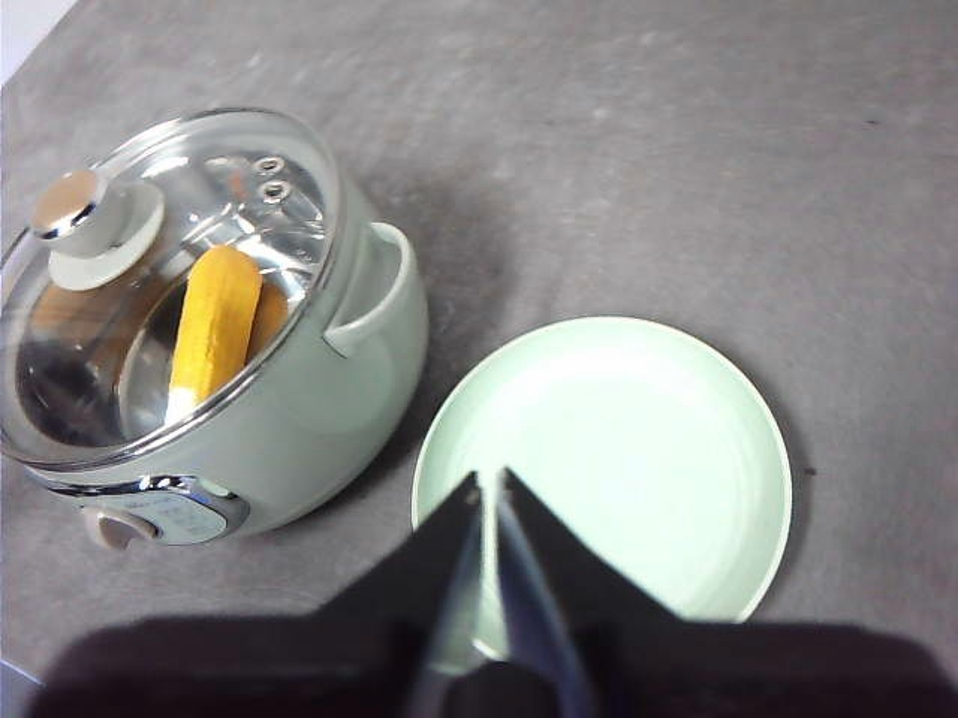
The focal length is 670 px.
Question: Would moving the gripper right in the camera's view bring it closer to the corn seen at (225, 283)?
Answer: No

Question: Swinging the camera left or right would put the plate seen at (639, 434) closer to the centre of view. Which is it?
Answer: Right

